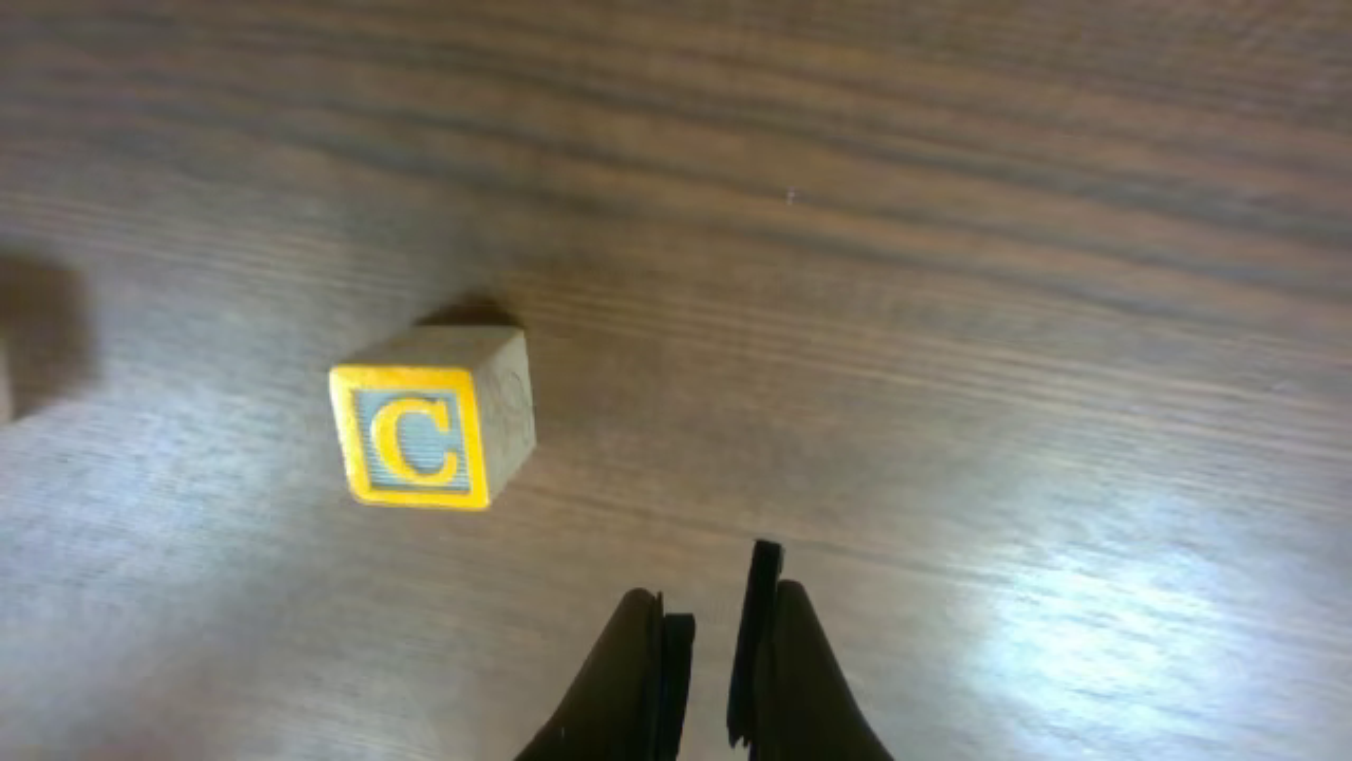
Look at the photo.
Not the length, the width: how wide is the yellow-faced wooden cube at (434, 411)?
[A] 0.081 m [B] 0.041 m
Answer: B
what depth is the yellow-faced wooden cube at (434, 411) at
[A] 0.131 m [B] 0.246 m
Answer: A
